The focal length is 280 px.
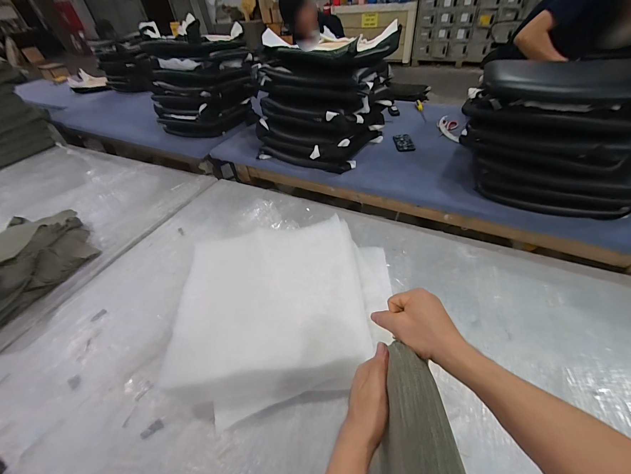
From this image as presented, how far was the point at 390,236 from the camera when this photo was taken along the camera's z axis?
1.122 meters

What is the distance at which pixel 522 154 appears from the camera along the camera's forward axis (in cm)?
89.2

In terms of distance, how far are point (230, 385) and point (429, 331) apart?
50.5cm

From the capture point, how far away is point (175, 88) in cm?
145.0

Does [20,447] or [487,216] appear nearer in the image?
[20,447]

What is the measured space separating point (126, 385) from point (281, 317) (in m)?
0.487

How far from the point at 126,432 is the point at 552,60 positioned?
6.516ft

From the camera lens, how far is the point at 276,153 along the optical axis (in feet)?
4.460

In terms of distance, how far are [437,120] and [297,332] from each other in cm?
140.2

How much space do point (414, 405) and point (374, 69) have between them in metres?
1.276

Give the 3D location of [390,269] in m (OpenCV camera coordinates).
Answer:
(0.267, 0.116, 0.985)

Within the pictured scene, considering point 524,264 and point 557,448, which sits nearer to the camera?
point 557,448

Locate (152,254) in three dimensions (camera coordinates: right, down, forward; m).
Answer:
(-0.660, 0.072, 1.128)

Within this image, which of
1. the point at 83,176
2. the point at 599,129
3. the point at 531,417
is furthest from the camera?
the point at 83,176

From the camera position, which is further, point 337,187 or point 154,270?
point 337,187

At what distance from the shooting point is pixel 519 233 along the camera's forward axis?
101.6 centimetres

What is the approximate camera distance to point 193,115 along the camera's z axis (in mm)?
1523

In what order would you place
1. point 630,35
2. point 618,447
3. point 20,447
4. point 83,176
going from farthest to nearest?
point 83,176 → point 630,35 → point 20,447 → point 618,447

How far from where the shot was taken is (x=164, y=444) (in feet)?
2.204

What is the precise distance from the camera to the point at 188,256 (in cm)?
109.9

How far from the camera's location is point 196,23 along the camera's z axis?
4.298 feet

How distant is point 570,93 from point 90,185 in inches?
85.20

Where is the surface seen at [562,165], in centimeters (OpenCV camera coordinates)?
(74.9, -21.5, 84.2)
